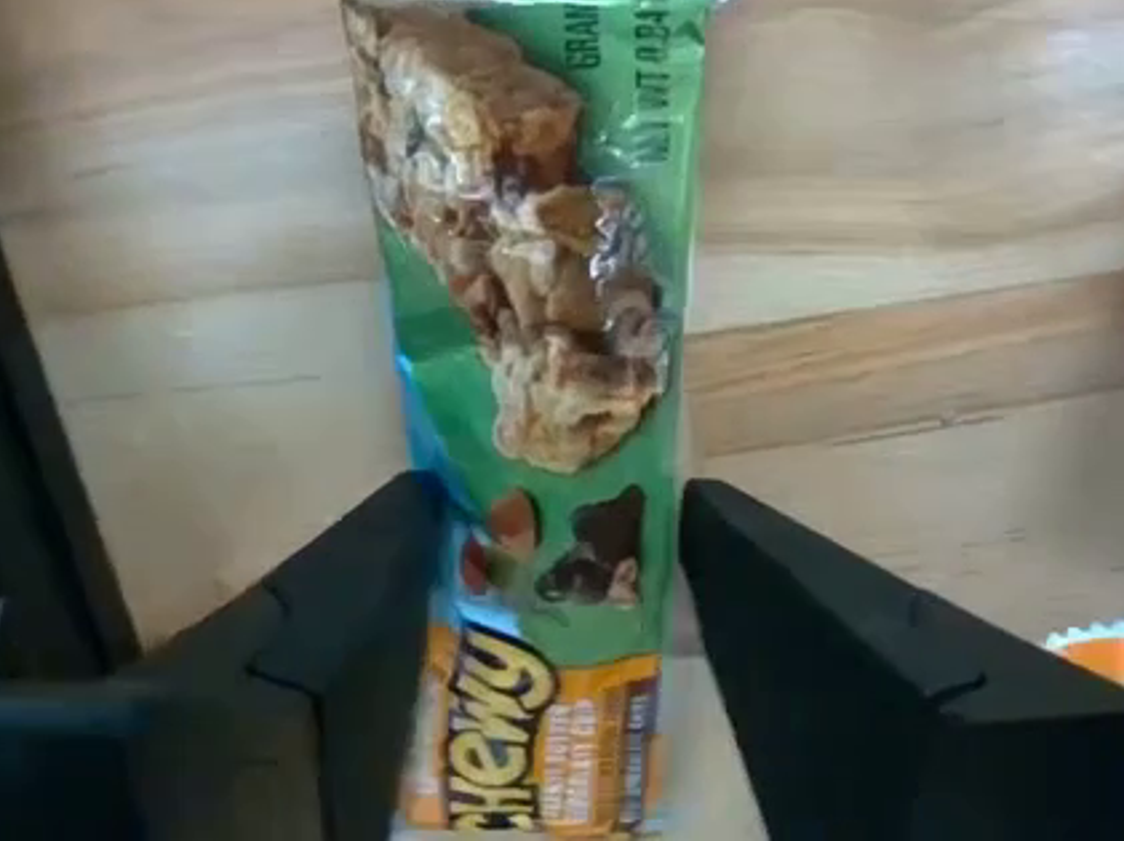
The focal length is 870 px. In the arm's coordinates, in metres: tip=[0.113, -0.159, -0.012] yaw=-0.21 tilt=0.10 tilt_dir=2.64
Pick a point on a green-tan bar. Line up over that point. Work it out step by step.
Green-tan bar: at (529, 337)
Spot straight below the gripper: (577, 517)
Gap right in the picture ≈ -0.006 m
Gap up in the picture ≈ 0.027 m
Picture right, in the arm's axes = (cos(yaw), sin(yaw)) = (cos(-0.21), sin(-0.21)) = (0.978, -0.208)
Picture up, in the arm's axes = (-sin(yaw), cos(yaw)) = (0.208, 0.978)
Move = gap right × picture right + gap up × picture up = -0.006 × (0.978, -0.208) + 0.027 × (0.208, 0.978) = (0.000, 0.028) m
Goal = tip + move = (0.113, -0.159) + (0.000, 0.028) = (0.113, -0.131) m
Distance to move = √(0.000² + 0.028²) = 0.028 m
Already lined up (within 0.02 m)? 0.028 ≥ 0.02, so no
